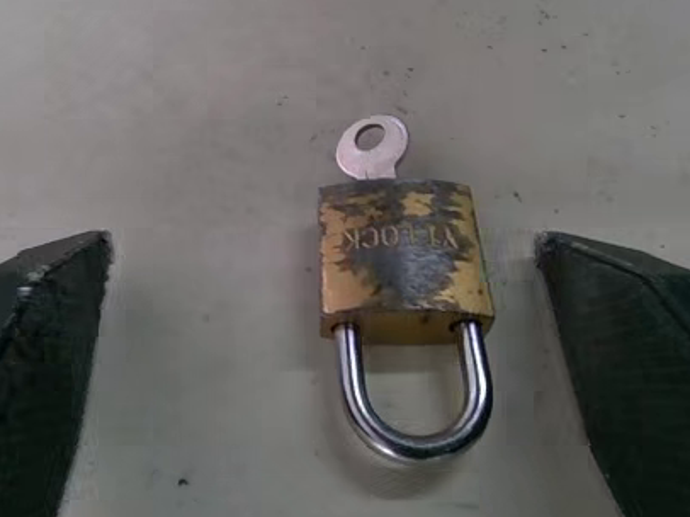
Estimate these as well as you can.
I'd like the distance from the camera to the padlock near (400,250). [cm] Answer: About 9.7 centimeters.
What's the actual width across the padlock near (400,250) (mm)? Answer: About 23 millimeters.
